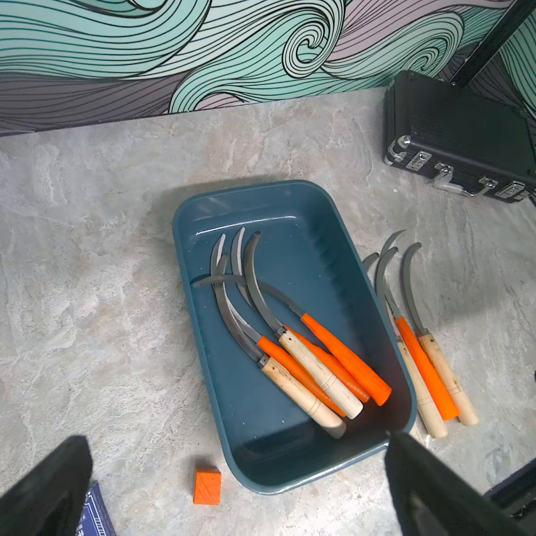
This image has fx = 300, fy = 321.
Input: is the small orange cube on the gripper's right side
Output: No.
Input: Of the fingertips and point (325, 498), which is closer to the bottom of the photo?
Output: Point (325, 498).
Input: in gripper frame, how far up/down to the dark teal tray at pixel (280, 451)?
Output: 27.3 centimeters down.
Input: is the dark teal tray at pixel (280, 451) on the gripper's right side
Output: Yes.
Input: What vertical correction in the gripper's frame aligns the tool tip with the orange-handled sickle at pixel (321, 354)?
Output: 19.9 centimeters down.
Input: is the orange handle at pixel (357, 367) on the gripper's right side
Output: Yes.
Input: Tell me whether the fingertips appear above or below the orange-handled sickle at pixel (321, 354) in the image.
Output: Below.
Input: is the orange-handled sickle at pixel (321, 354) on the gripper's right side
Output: Yes.
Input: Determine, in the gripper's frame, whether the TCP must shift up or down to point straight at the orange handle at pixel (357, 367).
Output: Down.
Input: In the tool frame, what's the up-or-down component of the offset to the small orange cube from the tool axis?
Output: 25.7 centimeters down.
